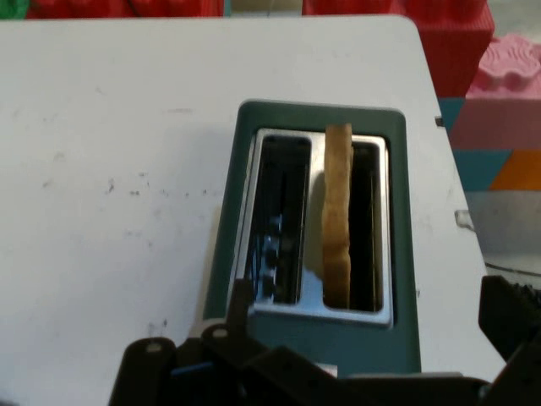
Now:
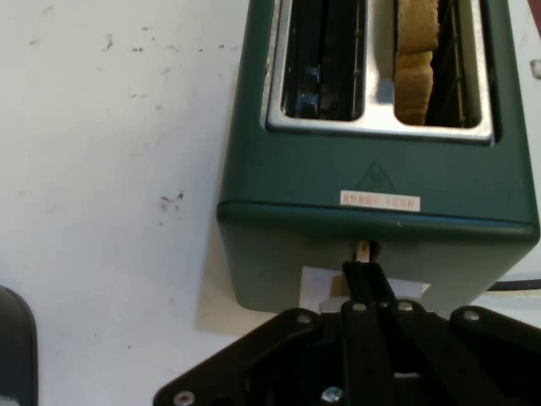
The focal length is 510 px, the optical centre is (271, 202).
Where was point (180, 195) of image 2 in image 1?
[164, 323]
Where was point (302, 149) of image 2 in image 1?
[256, 327]
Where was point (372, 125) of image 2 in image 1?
[306, 309]
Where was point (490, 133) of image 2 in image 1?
[390, 317]
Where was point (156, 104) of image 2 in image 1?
[148, 241]
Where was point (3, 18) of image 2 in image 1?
[21, 161]
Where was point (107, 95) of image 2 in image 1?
[107, 232]
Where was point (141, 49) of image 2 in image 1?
[138, 192]
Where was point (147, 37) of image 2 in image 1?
[143, 182]
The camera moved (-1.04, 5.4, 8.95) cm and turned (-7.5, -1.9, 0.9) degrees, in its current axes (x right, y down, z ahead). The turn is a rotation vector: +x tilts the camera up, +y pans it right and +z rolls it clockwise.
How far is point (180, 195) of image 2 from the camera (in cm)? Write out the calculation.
In image 1: (164, 323)
Lens distortion: small
Without the rotation = (164, 323) rotated by (7.5, 1.9, -0.9) degrees = (185, 255)
Shift in y = 255 - 195 = 60 px
Pixels from centre = 255 - 202 = 53 px
Depth = (focal length * move down - pixels from centre * move ahead) / shift = (510 * 5.4 - 53 * 8.95) / 60 = (2754 - 474.35) / 60 = 2279.65 / 60 = 38.0 cm
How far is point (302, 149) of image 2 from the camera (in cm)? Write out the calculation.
In image 1: (256, 327)
Lens distortion: small
Without the rotation = (256, 327) rotated by (7.5, 1.9, -0.9) degrees = (274, 258)
Shift in y = 258 - 149 = 109 px
Pixels from centre = 258 - 202 = 56 px
Depth = (focal length * move down - pixels from centre * move ahead) / shift = (510 * 5.4 - 56 * 8.95) / 109 = (2754 - 501.2) / 109 = 2252.8 / 109 = 20.7 cm
